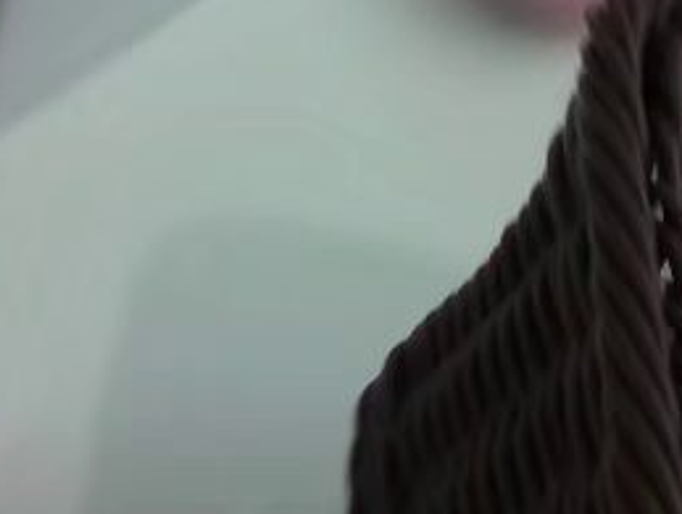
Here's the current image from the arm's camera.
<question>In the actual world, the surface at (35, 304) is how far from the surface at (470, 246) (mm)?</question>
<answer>117</answer>
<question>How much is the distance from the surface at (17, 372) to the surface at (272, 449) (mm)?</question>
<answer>59</answer>
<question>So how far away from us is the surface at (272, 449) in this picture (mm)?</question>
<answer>359</answer>
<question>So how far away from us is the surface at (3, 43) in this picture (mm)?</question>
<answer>358</answer>
